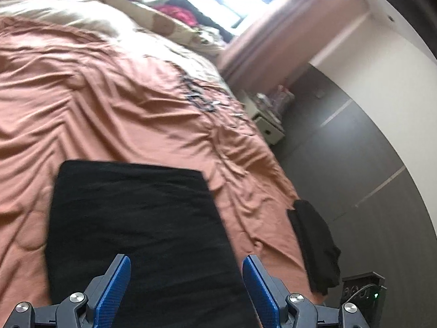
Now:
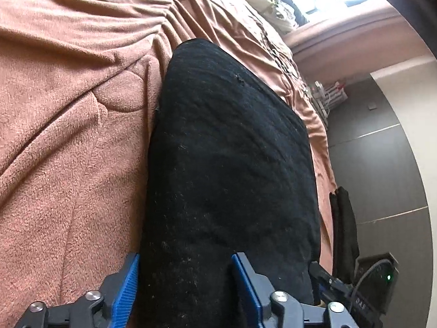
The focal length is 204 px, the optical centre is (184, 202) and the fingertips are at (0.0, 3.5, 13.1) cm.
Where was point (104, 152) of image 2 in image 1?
[30, 282]
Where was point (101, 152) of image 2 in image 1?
[29, 282]
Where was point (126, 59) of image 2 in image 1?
[27, 205]
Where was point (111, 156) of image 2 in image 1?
[35, 283]
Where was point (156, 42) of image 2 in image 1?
[51, 167]
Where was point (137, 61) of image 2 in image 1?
[36, 199]
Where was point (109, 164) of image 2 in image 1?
[35, 288]
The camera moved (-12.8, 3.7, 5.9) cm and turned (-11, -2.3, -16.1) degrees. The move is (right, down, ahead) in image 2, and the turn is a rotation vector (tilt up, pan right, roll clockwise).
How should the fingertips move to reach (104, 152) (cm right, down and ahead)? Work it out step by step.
Match in image 1: (30, 282)
Lens distortion: too large to triangulate
Depth ≈ 12.5 cm
Right of the camera ≈ -5.3 cm
Down from the camera ≈ -3.3 cm
Offset = (right, down, depth) - fingertips = (-5.3, -3.3, 12.5) - (0.0, 3.5, 13.1) = (-5.3, -6.8, -0.6) cm
Is that point where the fingertips would close? no
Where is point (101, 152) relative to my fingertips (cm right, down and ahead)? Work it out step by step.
Match in image 1: (29, 282)
Lens distortion: too large to triangulate
Depth ≈ 12.4 cm
Right of the camera ≈ -5.5 cm
Down from the camera ≈ -3.3 cm
Offset = (right, down, depth) - fingertips = (-5.5, -3.3, 12.4) - (0.0, 3.5, 13.1) = (-5.5, -6.8, -0.7) cm
Is that point where the fingertips would close? no
